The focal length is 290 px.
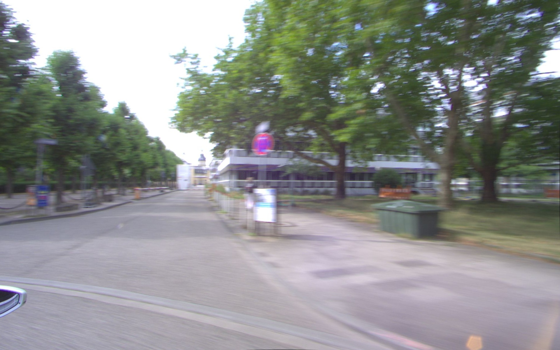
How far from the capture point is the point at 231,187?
114 feet

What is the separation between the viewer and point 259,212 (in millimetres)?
14652

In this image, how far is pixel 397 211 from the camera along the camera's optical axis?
25.0 feet

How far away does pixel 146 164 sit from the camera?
3973 cm

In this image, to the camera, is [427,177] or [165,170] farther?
[165,170]

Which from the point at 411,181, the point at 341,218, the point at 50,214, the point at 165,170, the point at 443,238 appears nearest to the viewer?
the point at 443,238

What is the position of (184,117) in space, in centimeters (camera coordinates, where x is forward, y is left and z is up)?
(1581, 528, 335)

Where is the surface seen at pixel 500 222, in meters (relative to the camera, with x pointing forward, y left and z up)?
(10.47, -8.04, -1.48)

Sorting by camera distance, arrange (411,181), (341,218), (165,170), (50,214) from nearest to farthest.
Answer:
(341,218), (50,214), (411,181), (165,170)

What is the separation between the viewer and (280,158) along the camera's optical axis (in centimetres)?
3653

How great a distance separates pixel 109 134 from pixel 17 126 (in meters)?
13.1

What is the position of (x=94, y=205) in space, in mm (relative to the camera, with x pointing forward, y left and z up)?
(17009, 11058, -1414)

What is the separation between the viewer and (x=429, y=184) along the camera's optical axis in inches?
1709

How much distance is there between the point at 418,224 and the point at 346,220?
405cm

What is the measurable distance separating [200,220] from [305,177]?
26475 millimetres

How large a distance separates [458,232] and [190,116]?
46.5 feet

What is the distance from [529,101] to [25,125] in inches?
1130

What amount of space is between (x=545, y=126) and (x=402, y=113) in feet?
40.0

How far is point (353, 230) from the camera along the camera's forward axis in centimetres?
889

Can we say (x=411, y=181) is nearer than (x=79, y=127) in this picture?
No

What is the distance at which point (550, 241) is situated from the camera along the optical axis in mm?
6856

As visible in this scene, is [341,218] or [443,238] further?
[341,218]

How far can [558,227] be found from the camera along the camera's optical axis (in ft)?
25.3
